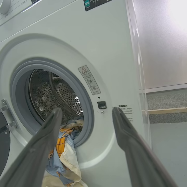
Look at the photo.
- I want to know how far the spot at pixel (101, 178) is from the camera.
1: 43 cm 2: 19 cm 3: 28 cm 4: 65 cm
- 1
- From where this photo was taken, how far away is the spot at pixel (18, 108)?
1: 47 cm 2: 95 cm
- 1
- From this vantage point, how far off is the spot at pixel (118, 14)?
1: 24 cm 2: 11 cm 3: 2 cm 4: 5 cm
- 1
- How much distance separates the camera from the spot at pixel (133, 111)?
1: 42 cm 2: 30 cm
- 2
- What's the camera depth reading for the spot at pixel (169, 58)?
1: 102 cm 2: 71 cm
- 1
